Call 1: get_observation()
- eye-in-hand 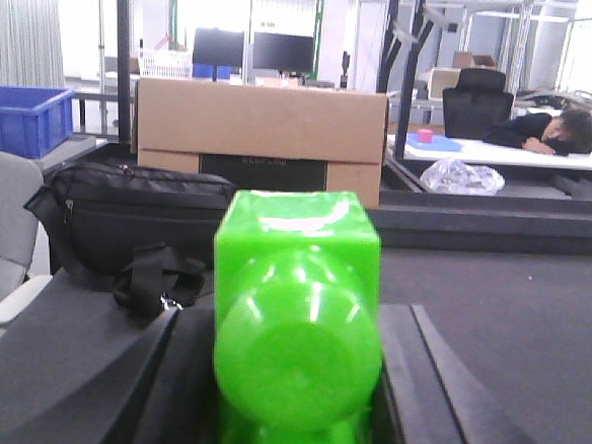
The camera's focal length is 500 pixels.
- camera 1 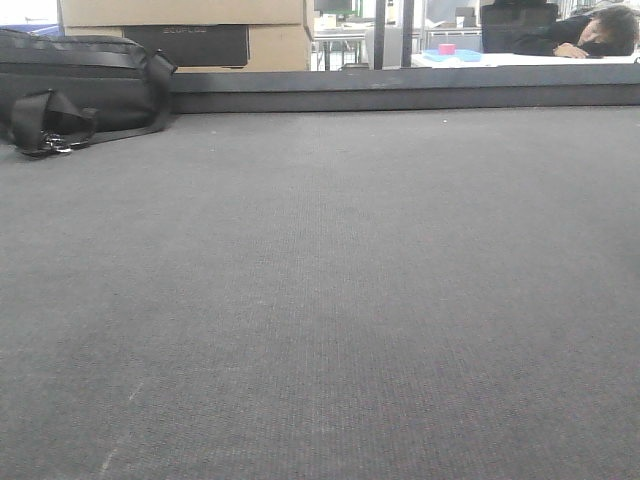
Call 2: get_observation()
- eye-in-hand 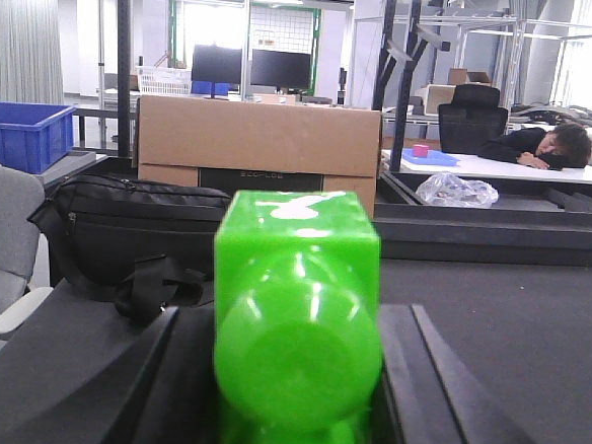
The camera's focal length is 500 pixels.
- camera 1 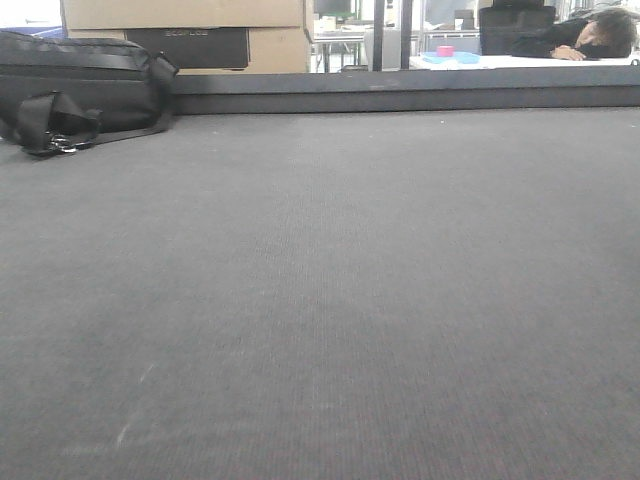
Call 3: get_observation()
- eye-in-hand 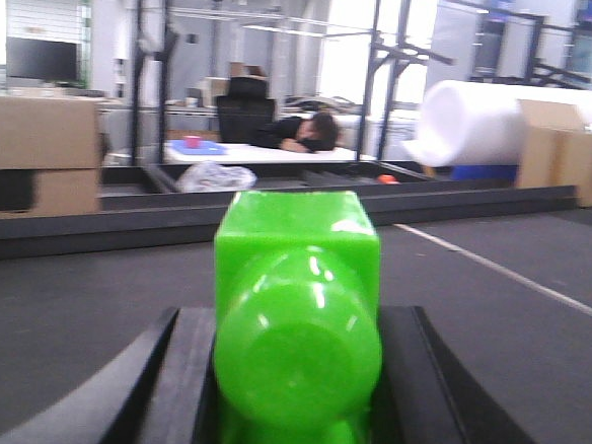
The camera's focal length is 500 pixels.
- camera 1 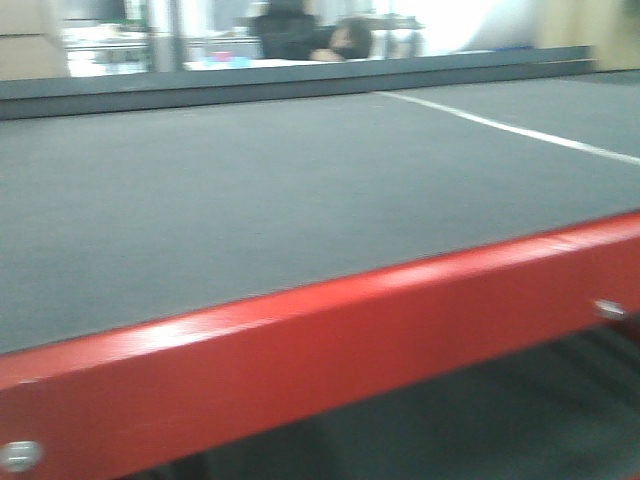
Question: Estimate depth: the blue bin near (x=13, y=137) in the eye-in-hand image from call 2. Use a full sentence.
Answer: The camera sees the blue bin near (x=13, y=137) in the eye-in-hand image from call 2 at a depth of 143 cm.

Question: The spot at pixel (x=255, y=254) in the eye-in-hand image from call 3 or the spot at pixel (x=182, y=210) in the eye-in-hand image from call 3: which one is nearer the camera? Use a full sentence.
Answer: Measured from the camera, the closer of the spot at pixel (x=255, y=254) in the eye-in-hand image from call 3 and the spot at pixel (x=182, y=210) in the eye-in-hand image from call 3 is the spot at pixel (x=255, y=254) in the eye-in-hand image from call 3.

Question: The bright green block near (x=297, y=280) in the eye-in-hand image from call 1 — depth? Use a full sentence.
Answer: The z-distance from the camera to the bright green block near (x=297, y=280) in the eye-in-hand image from call 1 is 8 cm.

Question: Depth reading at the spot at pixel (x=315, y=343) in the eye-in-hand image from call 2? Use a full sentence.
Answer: The spot at pixel (x=315, y=343) in the eye-in-hand image from call 2 appears at a camera distance of 8 cm.

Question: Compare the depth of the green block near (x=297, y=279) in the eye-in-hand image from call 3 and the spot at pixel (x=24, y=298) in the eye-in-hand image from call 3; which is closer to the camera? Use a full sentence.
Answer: Measured from the camera, the closer of the green block near (x=297, y=279) in the eye-in-hand image from call 3 and the spot at pixel (x=24, y=298) in the eye-in-hand image from call 3 is the green block near (x=297, y=279) in the eye-in-hand image from call 3.

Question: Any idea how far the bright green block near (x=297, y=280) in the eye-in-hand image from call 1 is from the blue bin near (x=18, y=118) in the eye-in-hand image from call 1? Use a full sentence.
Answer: A straight line from the bright green block near (x=297, y=280) in the eye-in-hand image from call 1 to the blue bin near (x=18, y=118) in the eye-in-hand image from call 1 would be 156 cm long.

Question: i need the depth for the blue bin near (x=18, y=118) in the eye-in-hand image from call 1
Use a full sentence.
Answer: Relative to the camera, the blue bin near (x=18, y=118) in the eye-in-hand image from call 1 sits at a depth of 140 cm.

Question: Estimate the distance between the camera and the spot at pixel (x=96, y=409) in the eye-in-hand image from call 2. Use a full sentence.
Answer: Relative to the camera, the spot at pixel (x=96, y=409) in the eye-in-hand image from call 2 sits at a depth of 7 cm.

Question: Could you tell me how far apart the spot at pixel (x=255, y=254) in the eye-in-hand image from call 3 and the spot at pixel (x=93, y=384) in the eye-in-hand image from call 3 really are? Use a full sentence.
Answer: The estimated distance from the spot at pixel (x=93, y=384) in the eye-in-hand image from call 3 to the spot at pixel (x=255, y=254) in the eye-in-hand image from call 3 is 4 cm.

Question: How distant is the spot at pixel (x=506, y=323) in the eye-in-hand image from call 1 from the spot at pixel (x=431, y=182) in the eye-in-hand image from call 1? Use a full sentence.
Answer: The distance from the spot at pixel (x=431, y=182) in the eye-in-hand image from call 1 to the spot at pixel (x=506, y=323) in the eye-in-hand image from call 1 is 105 cm.

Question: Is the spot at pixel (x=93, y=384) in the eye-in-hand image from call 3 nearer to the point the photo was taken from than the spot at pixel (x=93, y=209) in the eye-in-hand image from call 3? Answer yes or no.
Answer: yes

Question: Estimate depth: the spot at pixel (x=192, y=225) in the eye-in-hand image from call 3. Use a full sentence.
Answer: Measured from the camera, the spot at pixel (x=192, y=225) in the eye-in-hand image from call 3 is 108 cm away.

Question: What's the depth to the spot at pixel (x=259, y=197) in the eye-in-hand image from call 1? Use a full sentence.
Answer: The distance from the camera to the spot at pixel (x=259, y=197) in the eye-in-hand image from call 1 is 11 cm.

